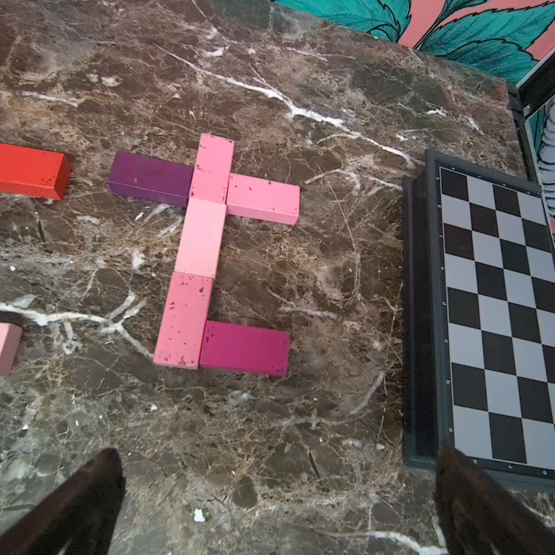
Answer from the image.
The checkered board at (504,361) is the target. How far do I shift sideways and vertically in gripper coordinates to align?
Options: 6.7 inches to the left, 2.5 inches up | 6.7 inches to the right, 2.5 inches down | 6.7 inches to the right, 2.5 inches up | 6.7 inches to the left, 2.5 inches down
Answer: 6.7 inches to the right, 2.5 inches down
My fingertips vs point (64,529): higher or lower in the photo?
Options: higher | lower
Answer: higher
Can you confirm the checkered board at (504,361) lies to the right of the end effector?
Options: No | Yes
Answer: Yes
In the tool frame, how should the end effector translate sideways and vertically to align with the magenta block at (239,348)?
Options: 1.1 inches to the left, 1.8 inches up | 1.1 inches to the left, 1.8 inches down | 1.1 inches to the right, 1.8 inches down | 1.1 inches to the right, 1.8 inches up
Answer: 1.1 inches to the left, 1.8 inches down
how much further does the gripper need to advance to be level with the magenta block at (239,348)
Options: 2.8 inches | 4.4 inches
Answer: 4.4 inches
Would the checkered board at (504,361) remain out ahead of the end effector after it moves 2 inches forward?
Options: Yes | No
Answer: Yes
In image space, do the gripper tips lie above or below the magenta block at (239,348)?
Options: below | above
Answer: below
